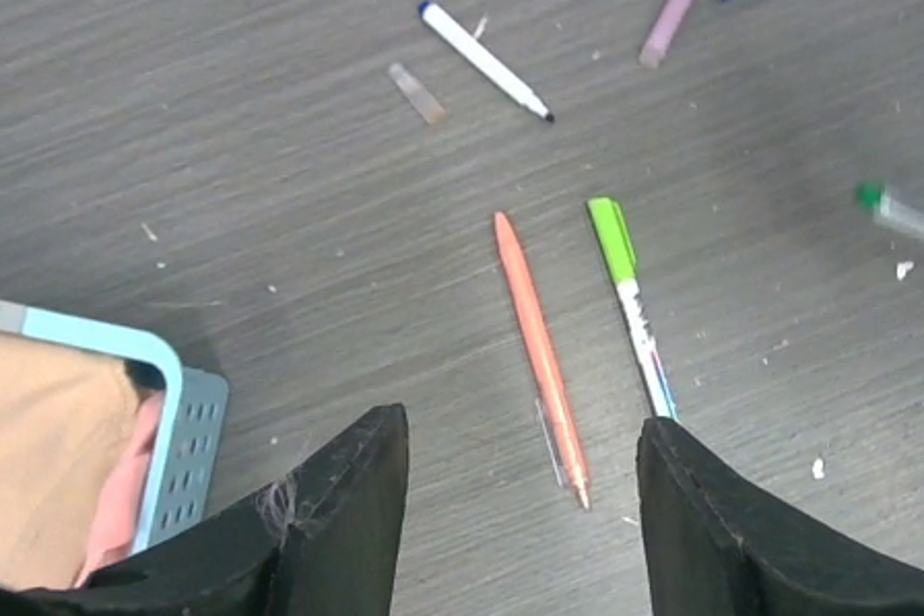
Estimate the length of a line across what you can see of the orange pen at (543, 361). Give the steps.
Actual span ≈ 14.6 cm
Edges: (501, 213), (587, 510)
Span in the image = √((587 − 501)² + (510 − 213)²) = 309 px
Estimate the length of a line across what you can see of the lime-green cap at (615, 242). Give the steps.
Actual span ≈ 4.0 cm
Edges: (601, 198), (627, 278)
Span in the image = √((627 − 601)² + (278 − 198)²) = 84 px
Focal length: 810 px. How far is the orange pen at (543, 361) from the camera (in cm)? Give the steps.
Distance from the camera = focal length × actual span ÷ span in the image = 810 × 14.6 ÷ 309 = 38.3 cm
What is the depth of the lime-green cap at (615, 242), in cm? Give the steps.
Distance from the camera = focal length × actual span ÷ span in the image = 810 × 4.0 ÷ 84 = 38.6 cm
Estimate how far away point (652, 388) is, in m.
0.38
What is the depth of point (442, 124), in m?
0.40
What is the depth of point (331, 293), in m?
0.39
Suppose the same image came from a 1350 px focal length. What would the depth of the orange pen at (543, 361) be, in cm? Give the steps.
Distance from the camera = focal length × actual span ÷ span in the image = 1350 × 14.6 ÷ 309 = 63.8 cm
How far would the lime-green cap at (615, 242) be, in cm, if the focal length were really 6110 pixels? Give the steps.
Distance from the camera = focal length × actual span ÷ span in the image = 6110 × 4.0 ÷ 84 = 291.0 cm
